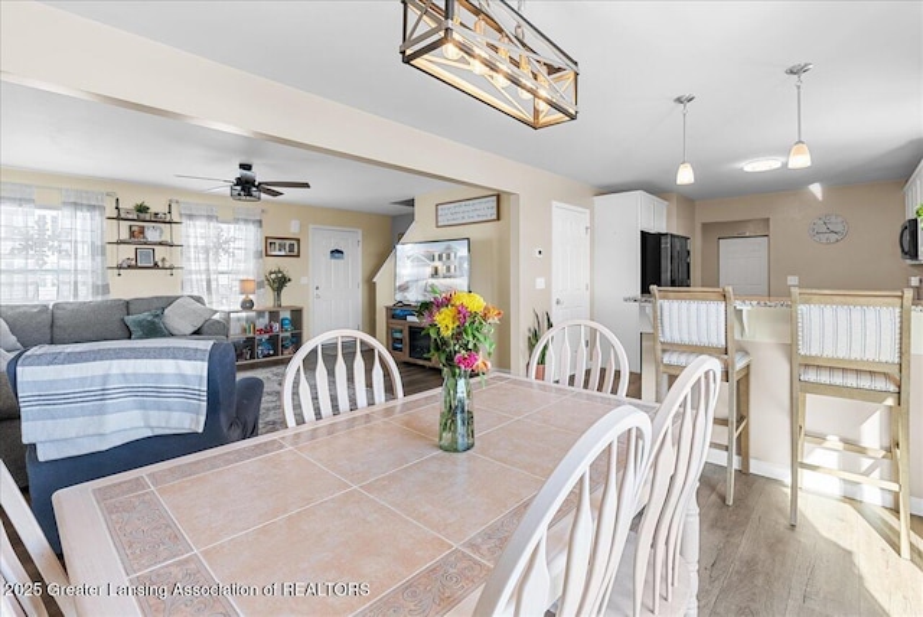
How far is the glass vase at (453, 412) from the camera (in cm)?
119.6
